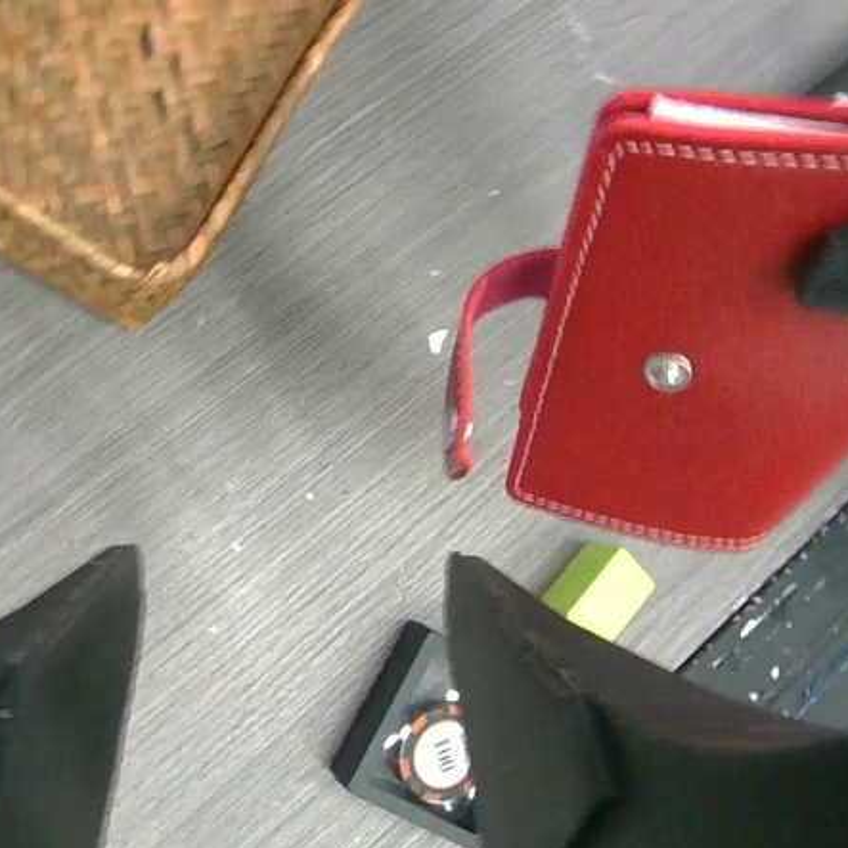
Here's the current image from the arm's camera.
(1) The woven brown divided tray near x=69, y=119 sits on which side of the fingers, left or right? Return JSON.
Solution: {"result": "left"}
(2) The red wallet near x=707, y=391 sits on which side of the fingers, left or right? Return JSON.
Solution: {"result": "right"}
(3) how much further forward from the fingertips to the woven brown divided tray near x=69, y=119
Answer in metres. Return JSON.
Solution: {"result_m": 0.197}
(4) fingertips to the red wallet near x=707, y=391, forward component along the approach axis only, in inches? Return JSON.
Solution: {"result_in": 1.3}
